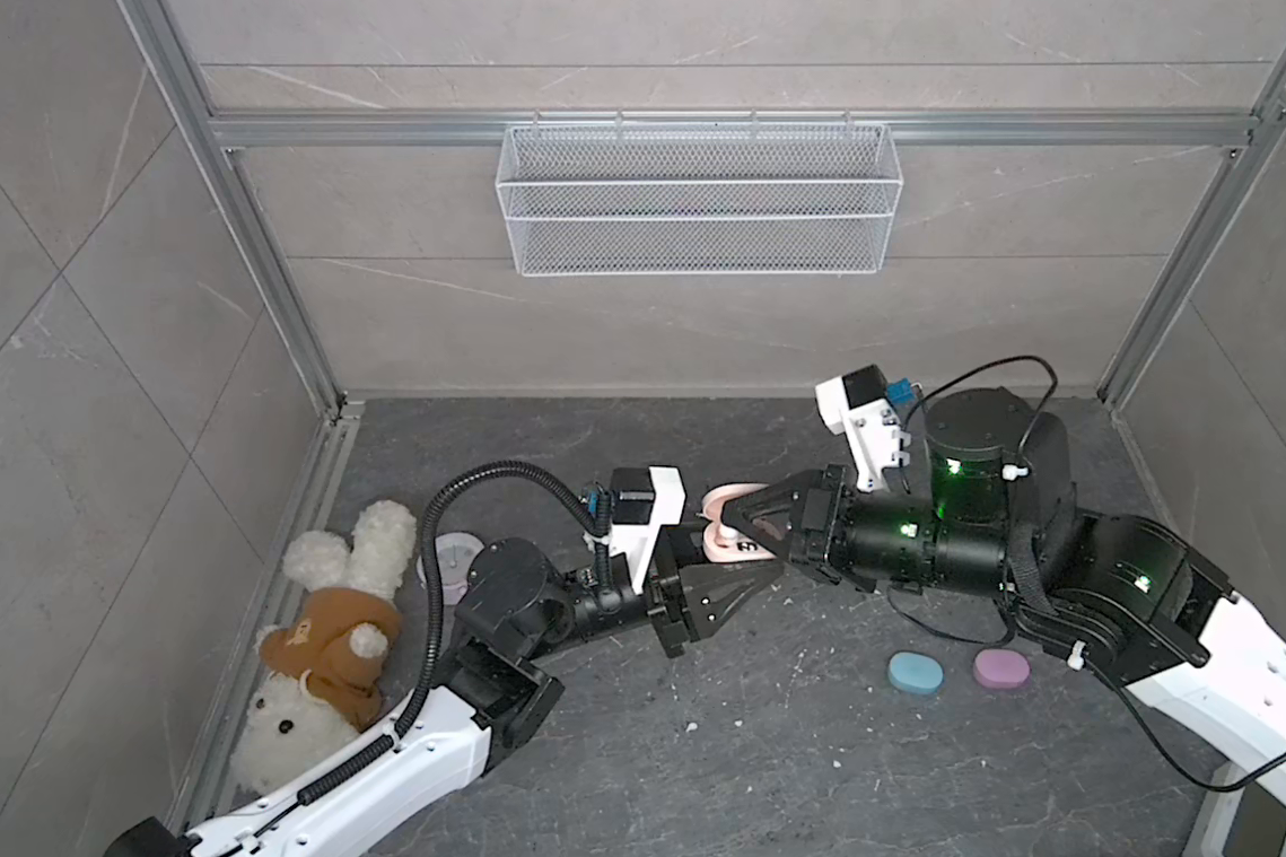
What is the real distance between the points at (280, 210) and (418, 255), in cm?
16.9
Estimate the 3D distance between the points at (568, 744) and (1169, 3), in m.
1.01
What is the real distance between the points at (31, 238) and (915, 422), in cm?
103.9
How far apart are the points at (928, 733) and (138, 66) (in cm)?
109.8
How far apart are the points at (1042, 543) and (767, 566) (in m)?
0.22
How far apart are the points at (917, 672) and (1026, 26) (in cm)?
70.5
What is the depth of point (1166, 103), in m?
0.94
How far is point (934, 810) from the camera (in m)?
0.85
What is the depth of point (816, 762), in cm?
88.2
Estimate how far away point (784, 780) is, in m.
0.87
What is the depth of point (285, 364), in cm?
116.2
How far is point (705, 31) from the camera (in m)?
0.87
